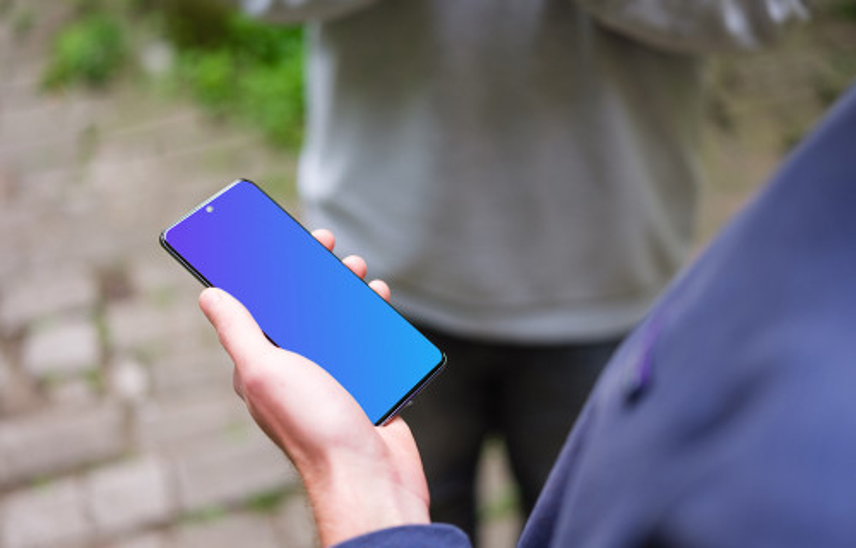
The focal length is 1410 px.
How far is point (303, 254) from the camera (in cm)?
73.5
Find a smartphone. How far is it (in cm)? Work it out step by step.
Position in the image: (305, 297)
Endpoints: (196, 208), (418, 389)
Span in pixels = sqrt((418 - 196)**2 + (389 - 208)**2) = 286 px
Actual span ~ 14.8 cm
Distance from the camera = focal length * actual span / span in pixels = 1410 * 14.8 / 286 = 73.0 cm
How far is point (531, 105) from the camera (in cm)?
84.1
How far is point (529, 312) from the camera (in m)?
0.886
